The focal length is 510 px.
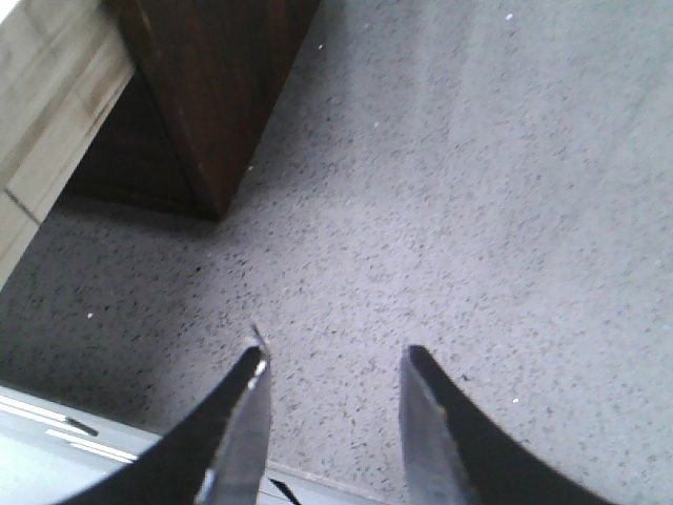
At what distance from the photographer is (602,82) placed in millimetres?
385

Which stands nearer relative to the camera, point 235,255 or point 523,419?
point 523,419

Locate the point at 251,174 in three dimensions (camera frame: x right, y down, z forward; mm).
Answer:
(-60, -45, 346)

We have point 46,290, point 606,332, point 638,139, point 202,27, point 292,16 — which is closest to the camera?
point 202,27

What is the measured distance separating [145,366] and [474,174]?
0.233 metres

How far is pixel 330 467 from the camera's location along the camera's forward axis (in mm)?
249

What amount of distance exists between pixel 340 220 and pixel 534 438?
16.2 centimetres

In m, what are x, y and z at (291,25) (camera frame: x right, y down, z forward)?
(-0.036, -0.160, 0.384)

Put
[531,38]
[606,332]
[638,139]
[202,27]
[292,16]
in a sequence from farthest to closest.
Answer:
[531,38] > [292,16] > [638,139] > [606,332] > [202,27]

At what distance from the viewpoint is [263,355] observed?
0.358ft

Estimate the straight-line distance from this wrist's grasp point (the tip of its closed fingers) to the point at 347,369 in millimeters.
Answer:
161

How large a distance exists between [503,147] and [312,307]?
0.570 feet

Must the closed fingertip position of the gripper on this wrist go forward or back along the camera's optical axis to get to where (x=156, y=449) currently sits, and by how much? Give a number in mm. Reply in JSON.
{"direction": "back", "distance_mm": 43}

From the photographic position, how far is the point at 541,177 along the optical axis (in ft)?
1.113

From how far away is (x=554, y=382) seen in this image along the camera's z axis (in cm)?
26.7

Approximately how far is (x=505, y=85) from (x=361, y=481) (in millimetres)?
293

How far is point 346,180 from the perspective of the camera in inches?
13.48

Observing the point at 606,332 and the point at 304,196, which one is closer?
the point at 606,332

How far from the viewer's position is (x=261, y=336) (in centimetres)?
28.6

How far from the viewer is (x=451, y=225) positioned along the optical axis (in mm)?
321

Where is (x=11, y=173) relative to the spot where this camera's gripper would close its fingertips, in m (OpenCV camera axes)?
(-0.113, -0.055, 0.059)

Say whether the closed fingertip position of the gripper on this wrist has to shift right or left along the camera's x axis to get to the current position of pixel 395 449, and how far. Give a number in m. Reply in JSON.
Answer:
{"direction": "right", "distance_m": 0.026}

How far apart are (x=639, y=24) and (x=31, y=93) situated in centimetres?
44.3

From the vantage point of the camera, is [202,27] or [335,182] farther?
[335,182]

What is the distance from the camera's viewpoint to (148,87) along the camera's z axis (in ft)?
0.774

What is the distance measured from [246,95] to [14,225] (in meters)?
0.172

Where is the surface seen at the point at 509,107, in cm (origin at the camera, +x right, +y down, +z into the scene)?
(12.2, -9.7, 37.4)
